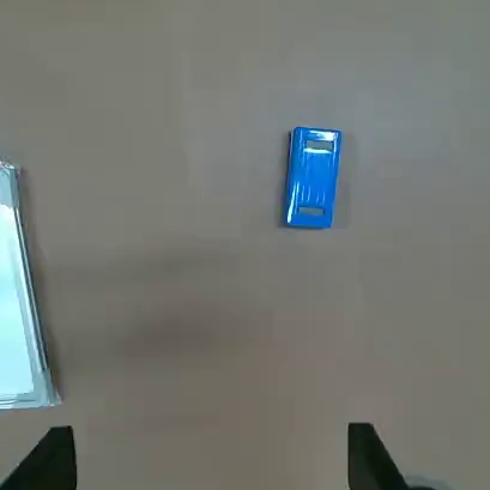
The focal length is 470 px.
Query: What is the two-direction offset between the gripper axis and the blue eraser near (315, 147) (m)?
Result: 0.089 meters right / 0.140 meters up
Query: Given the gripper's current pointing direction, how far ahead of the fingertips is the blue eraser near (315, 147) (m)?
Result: 0.371 meters
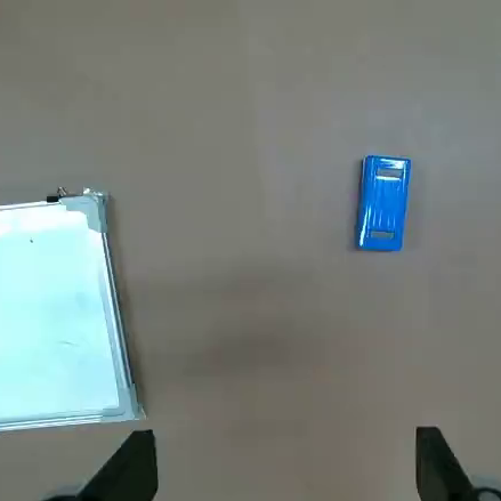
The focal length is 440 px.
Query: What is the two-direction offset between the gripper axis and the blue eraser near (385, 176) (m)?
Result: 0.089 meters right / 0.128 meters up
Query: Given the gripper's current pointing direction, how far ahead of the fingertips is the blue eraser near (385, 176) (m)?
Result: 0.374 meters
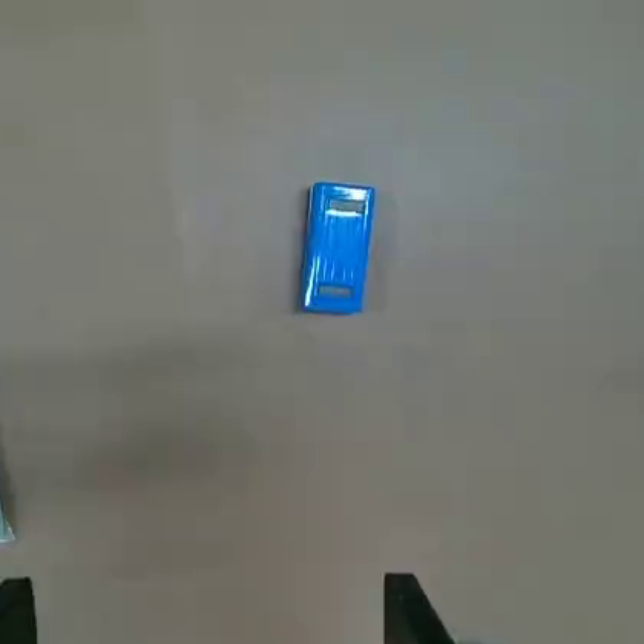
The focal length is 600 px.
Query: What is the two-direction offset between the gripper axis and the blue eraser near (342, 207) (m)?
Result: 0.088 meters right / 0.151 meters up
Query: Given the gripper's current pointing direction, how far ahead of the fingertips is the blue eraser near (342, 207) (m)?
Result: 0.366 meters
